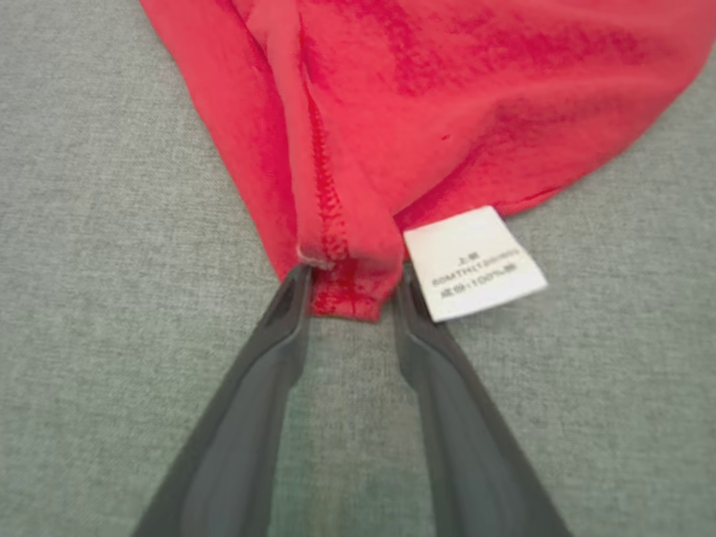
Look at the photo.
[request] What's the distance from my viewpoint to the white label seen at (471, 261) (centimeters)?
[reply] 9.6 centimeters
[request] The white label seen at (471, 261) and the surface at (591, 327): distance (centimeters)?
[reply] 3.9 centimeters
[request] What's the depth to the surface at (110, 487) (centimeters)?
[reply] 8.7 centimeters
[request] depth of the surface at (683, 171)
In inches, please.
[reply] 4.6 inches
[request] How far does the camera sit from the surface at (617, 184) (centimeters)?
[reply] 11.5 centimeters
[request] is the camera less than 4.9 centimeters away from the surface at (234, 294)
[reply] no
